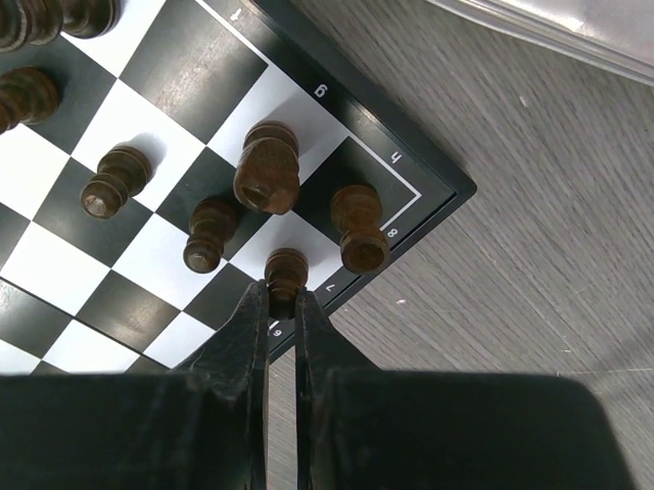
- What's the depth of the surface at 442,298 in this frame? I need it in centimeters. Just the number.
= 19.6
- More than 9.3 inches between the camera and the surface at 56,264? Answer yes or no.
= no
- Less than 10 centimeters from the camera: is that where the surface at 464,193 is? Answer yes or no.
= no
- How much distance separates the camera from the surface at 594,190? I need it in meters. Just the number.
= 0.171
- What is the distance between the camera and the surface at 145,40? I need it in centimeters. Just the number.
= 12.0
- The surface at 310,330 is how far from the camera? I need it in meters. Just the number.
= 0.102
